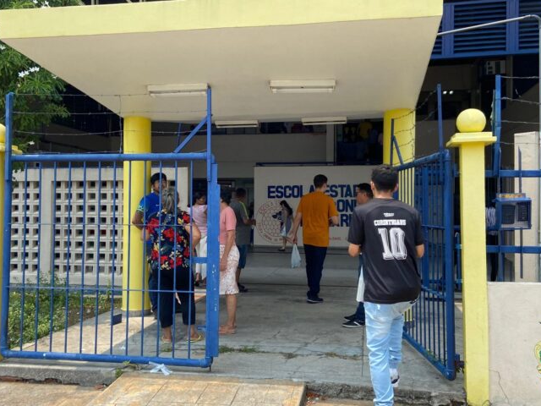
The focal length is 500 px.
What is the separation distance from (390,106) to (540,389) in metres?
3.45

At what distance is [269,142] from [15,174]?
1162cm

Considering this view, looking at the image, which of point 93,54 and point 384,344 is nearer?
point 384,344

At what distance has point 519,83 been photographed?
11.4 meters

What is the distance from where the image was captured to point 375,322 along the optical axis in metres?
3.43

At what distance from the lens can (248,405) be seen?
361 cm

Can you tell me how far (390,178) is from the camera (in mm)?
3541

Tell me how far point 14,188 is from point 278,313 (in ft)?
16.9

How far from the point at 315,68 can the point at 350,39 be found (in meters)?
0.70

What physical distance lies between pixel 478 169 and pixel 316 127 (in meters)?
14.9

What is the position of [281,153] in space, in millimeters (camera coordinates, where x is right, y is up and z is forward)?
(398, 1867, 18878)

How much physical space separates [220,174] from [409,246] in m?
16.2

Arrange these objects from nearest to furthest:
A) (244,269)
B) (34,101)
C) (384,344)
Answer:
(384,344) < (34,101) < (244,269)

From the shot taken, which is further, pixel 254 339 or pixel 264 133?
pixel 264 133

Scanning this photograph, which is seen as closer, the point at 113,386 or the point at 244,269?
the point at 113,386

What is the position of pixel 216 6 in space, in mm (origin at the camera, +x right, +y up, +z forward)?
(-418, 1530, 3888)

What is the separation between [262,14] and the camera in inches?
152

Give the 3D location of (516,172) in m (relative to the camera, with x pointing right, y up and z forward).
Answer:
(1.85, 0.23, 3.78)

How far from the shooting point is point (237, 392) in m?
3.82

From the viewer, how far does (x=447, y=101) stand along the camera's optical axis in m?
16.8

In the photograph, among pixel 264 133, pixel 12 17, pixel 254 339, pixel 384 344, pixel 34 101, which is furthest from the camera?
pixel 264 133

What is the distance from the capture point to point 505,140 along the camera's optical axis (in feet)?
41.1

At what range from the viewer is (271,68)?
476 centimetres
